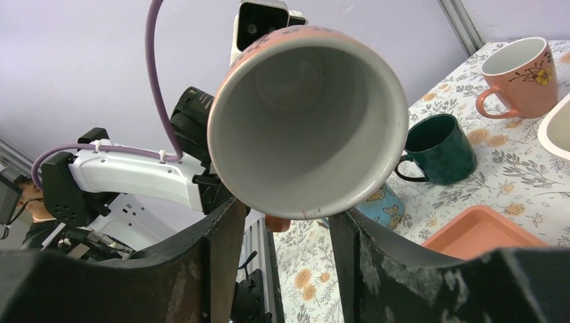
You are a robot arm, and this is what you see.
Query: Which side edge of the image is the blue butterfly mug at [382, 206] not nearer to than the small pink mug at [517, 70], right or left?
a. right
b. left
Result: a. right
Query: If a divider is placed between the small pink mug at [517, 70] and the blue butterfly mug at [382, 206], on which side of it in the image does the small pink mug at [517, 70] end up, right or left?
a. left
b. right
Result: b. right
